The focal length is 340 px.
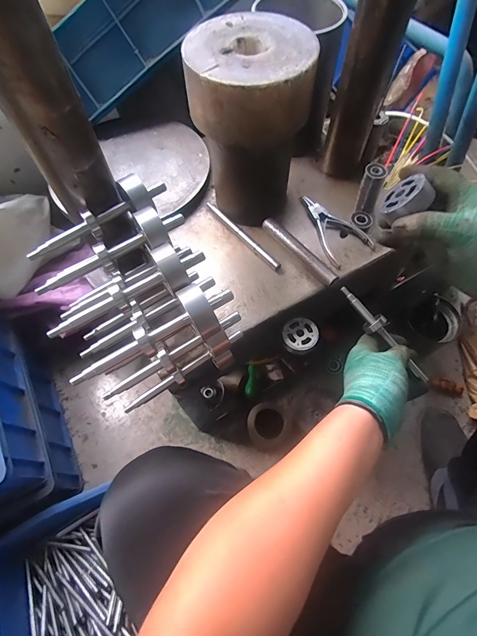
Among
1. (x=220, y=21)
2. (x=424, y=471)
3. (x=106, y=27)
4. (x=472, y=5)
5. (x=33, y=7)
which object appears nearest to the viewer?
(x=33, y=7)

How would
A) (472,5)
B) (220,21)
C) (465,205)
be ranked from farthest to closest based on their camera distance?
(472,5) → (220,21) → (465,205)

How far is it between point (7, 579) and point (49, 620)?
0.11 metres

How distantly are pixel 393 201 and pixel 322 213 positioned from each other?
17.5 cm

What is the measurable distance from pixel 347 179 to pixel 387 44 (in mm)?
194

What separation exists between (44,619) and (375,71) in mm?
1037

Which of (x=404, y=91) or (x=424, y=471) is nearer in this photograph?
(x=404, y=91)

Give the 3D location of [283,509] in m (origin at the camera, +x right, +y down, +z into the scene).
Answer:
(0.038, 0.163, 0.288)

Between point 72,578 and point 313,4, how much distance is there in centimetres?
107.2

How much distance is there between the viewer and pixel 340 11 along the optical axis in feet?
1.57

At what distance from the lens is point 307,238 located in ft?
1.72

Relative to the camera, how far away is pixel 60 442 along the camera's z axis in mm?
775

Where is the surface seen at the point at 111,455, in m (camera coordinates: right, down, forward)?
(-0.302, 0.326, 0.804)

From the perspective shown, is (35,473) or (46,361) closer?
(35,473)

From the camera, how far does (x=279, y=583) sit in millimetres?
258

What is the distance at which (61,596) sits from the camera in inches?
25.16

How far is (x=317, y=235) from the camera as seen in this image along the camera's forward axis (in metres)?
0.52

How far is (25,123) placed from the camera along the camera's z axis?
293mm

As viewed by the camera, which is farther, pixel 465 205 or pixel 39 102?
pixel 465 205

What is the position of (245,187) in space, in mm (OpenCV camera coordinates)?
(10, -183, 477)

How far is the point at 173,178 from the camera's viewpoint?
1.822 ft

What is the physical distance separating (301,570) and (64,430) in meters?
0.73

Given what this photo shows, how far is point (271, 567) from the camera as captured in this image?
26.3 centimetres
